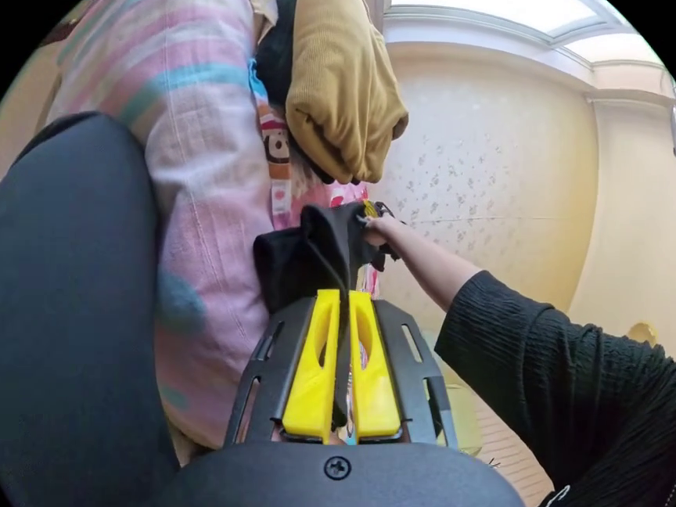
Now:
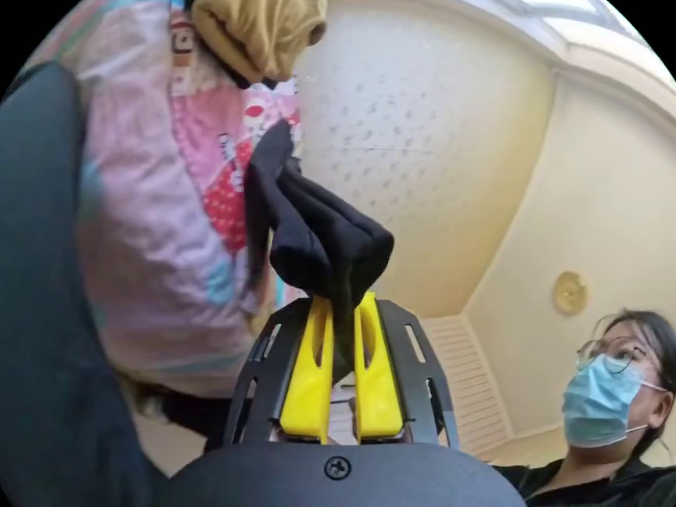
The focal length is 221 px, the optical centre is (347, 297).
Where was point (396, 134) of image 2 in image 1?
[460, 204]
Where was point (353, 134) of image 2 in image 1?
[419, 208]
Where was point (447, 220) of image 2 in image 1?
[517, 284]
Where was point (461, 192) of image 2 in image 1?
[528, 254]
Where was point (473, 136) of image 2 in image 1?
[532, 193]
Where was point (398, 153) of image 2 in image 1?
[464, 223]
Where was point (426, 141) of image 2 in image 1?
[489, 206]
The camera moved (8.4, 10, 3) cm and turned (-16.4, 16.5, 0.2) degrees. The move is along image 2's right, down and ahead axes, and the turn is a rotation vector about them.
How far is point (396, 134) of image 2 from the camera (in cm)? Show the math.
Same point in image 1: (460, 204)
Lens distortion: too large to triangulate
Depth by eye ~ 161.8 cm
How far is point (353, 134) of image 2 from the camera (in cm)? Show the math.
Same point in image 1: (419, 208)
Lens distortion: too large to triangulate
Depth by eye ~ 159.8 cm
